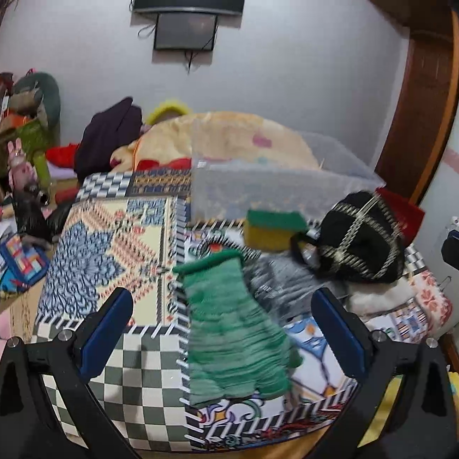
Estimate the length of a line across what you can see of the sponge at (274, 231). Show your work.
Actual span ~ 5.4 cm
Edges: (244, 230), (297, 232)
Span in pixels = sqrt((297 - 244)**2 + (232 - 230)**2) = 53 px
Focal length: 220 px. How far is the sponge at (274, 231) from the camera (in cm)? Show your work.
Distance from the camera = focal length * actual span / span in pixels = 220 * 5.4 / 53 = 22.4 cm
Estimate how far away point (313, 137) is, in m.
0.34
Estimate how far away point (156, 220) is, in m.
0.25
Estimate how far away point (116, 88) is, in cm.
118.1
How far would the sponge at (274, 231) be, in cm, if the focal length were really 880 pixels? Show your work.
Distance from the camera = focal length * actual span / span in pixels = 880 * 5.4 / 53 = 89.7 cm
